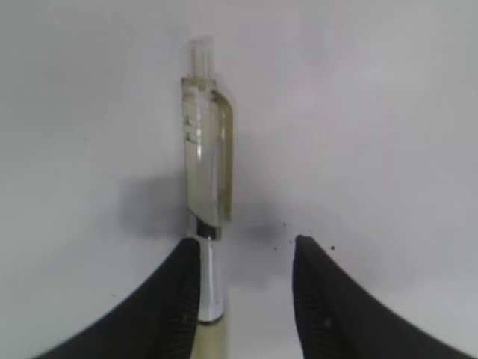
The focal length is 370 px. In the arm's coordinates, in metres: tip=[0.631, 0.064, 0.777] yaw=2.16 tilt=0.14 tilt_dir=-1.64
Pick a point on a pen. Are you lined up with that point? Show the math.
Pen: pixel (208, 187)
Spot straight below the gripper: (249, 247)
Error right in the image ≈ -0.014 m
Error up in the image ≈ 0.025 m
Image right, in the arm's axes = (cos(yaw), sin(yaw)) = (cos(2.16), sin(2.16)) = (-0.556, 0.831)
Image up, in the arm's axes = (-sin(yaw), cos(yaw)) = (-0.831, -0.556)
Move = error right × image right + error up × image up = -0.014 × (-0.556, 0.831) + 0.025 × (-0.831, -0.556) = (-0.013, -0.026) m
New position = tip + move = (0.631, 0.064) + (-0.013, -0.026) = (0.618, 0.038) m
Length of the move = √((-0.013)² + (-0.026)²) = 0.029 m
Lined up (within 0.02 m)? 0.029 ≥ 0.02, so no
